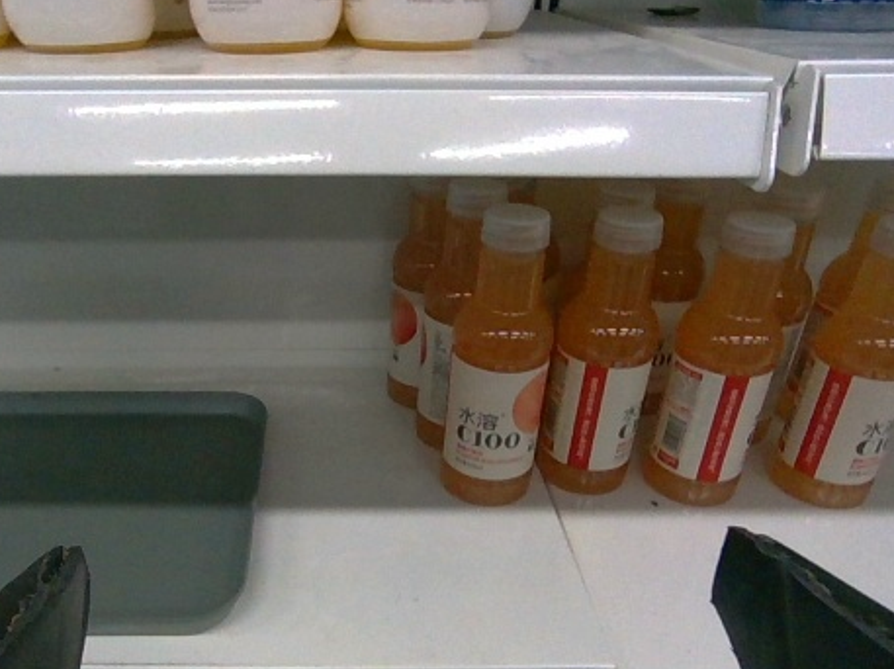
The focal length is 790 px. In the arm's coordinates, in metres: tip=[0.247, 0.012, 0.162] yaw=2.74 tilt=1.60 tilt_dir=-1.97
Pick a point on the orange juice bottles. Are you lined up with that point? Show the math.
Orange juice bottles: pixel (611, 366)
Where the gripper would land if it went straight down: below the image
Error right in the image ≈ 0.160 m
Error up in the image ≈ 0.359 m
Image right, in the arm's axes = (cos(yaw), sin(yaw)) = (cos(2.74), sin(2.74)) = (-0.920, 0.391)
Image up, in the arm's axes = (-sin(yaw), cos(yaw)) = (-0.391, -0.920)
Move = error right × image right + error up × image up = 0.160 × (-0.920, 0.391) + 0.359 × (-0.391, -0.920) = (-0.288, -0.268) m
Goal = tip + move = (0.247, 0.012) + (-0.288, -0.268) = (-0.041, -0.256) m
Distance to move = √((-0.288)² + (-0.268)²) = 0.393 m
Lined up (within 0.02 m)? 0.393 ≥ 0.02, so no
